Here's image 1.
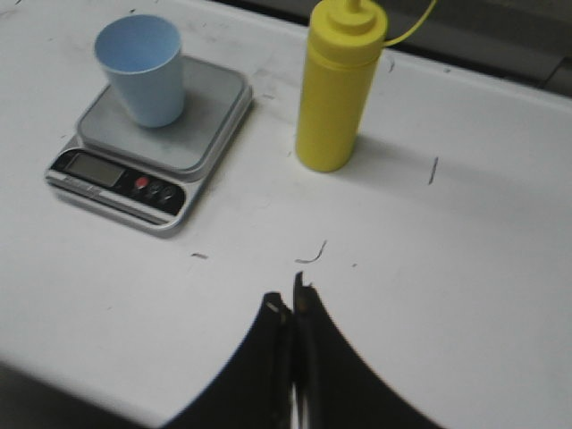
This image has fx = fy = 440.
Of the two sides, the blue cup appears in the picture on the left.
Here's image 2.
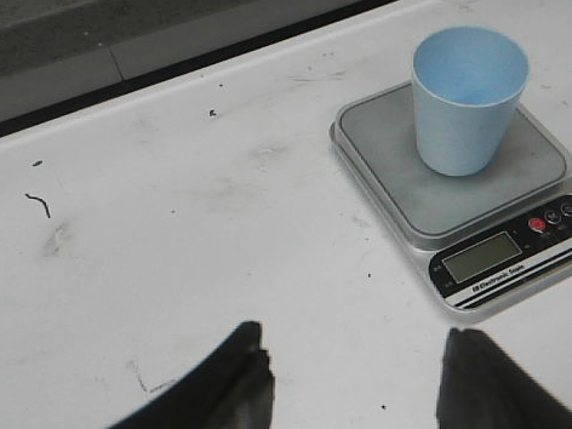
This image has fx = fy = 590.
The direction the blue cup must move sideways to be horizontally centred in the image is left.
